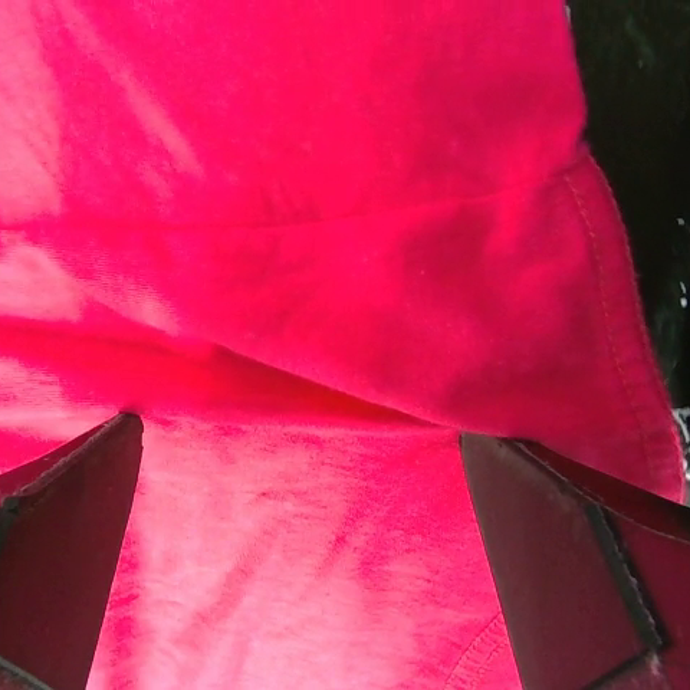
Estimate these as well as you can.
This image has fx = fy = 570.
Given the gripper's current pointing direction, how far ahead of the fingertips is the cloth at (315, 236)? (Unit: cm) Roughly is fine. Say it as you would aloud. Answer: Two centimetres
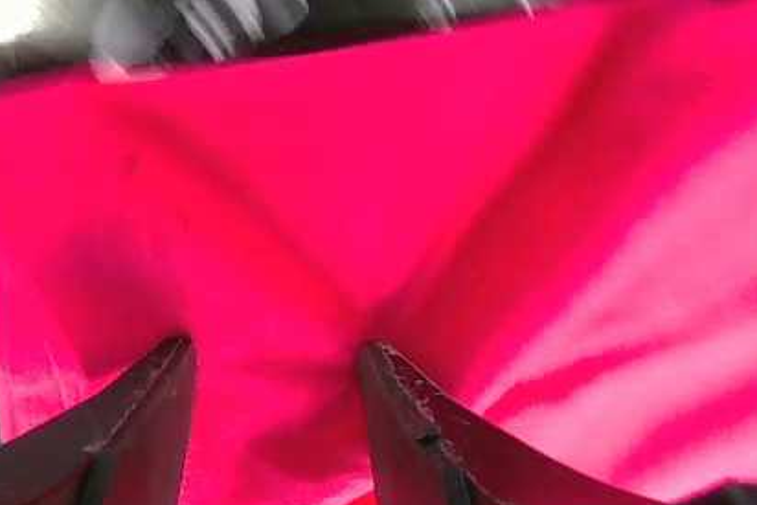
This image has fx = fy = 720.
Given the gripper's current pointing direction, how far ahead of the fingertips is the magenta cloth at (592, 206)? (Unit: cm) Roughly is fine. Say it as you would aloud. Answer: One centimetre
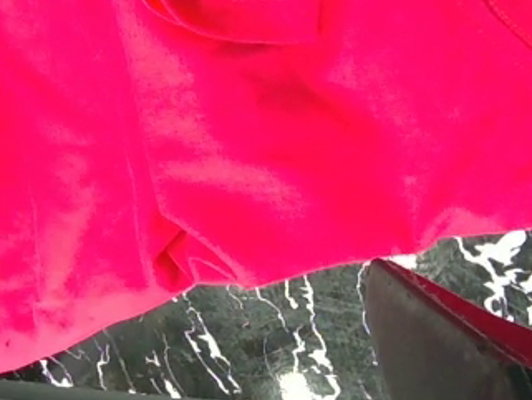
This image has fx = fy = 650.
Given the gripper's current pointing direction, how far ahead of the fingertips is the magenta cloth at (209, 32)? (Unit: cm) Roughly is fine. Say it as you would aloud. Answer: Eleven centimetres
